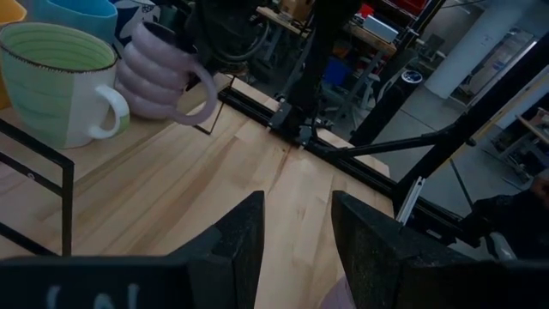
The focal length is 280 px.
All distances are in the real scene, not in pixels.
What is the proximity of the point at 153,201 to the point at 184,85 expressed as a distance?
21.7 centimetres

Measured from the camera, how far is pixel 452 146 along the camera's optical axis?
0.674 meters

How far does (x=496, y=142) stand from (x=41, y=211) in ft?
20.234

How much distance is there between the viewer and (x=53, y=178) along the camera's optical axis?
0.265 meters

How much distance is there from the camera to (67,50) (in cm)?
27.7

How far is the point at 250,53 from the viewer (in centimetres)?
32.8

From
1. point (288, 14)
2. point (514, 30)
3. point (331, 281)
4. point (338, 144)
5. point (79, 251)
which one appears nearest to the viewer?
point (79, 251)

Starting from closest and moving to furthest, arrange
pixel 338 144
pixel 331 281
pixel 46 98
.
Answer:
pixel 46 98, pixel 331 281, pixel 338 144

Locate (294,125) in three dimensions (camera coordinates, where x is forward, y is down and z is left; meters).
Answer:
(0.776, -0.088, -0.051)

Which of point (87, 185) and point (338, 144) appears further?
point (338, 144)

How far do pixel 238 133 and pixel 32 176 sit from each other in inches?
18.70

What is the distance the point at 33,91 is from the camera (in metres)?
0.232

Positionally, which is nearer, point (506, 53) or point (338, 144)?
point (338, 144)

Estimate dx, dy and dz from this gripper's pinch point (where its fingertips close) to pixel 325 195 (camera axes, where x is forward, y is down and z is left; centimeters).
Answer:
(57.5, 7.4, -11.1)

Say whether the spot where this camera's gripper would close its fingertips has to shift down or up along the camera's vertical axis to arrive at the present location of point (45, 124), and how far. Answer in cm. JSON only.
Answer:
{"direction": "up", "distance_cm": 4.9}

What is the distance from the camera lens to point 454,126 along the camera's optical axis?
0.655m

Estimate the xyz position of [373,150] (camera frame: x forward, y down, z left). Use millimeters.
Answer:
(739, -17, -259)

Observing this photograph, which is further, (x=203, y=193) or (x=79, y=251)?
(x=203, y=193)

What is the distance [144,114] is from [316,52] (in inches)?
15.95

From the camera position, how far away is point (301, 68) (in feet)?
2.281

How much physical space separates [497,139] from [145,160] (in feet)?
19.735

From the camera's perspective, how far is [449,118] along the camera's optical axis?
5192 mm

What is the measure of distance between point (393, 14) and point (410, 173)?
137.08 inches

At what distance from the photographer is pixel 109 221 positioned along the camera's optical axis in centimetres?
40.6

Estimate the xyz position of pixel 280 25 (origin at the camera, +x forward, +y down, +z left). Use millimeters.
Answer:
(2642, -1257, -45)

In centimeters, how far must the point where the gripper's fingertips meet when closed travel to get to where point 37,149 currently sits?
26.4

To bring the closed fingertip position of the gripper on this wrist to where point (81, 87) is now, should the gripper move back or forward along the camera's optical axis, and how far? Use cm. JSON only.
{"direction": "forward", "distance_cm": 13.3}
